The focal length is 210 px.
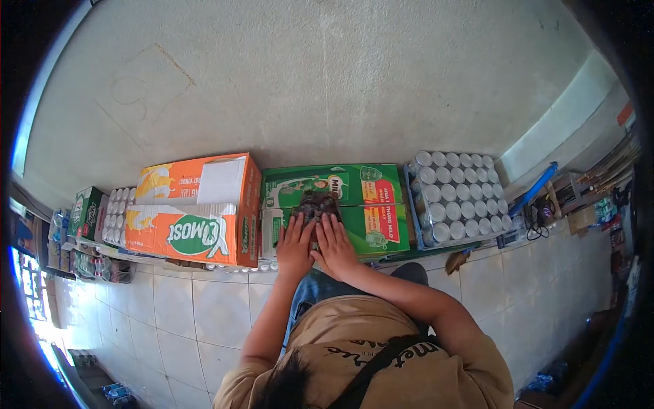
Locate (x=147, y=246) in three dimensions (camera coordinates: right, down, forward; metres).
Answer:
(-0.488, 0.104, 0.388)

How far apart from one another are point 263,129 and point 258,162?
0.14 metres

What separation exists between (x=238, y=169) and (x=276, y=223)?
170 millimetres

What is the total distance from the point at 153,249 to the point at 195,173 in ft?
0.77

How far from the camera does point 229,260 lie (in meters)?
0.38

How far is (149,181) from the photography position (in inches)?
17.77

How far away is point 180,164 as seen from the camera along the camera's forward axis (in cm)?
45.8

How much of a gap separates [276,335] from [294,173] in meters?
0.43

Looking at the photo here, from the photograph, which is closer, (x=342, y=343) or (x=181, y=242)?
(x=342, y=343)

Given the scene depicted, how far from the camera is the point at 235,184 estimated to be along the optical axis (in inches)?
17.31

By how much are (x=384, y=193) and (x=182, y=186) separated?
55.5 centimetres

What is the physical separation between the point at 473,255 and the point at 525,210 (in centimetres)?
49.2

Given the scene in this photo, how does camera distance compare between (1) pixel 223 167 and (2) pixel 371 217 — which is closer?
(1) pixel 223 167

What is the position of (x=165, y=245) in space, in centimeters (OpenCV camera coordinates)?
(-40.8, 9.4, 39.0)

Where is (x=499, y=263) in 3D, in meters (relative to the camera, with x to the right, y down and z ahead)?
(1.083, 0.359, 0.972)

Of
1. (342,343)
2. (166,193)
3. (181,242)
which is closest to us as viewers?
(342,343)

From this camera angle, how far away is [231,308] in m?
0.96

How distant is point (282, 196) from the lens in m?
0.55

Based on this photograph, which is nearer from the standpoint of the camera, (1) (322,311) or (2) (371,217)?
(1) (322,311)

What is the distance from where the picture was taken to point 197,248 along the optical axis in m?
0.39

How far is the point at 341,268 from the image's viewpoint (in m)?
0.46

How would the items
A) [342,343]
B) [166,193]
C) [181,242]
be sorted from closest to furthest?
[342,343] → [181,242] → [166,193]

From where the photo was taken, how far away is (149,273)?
989 millimetres
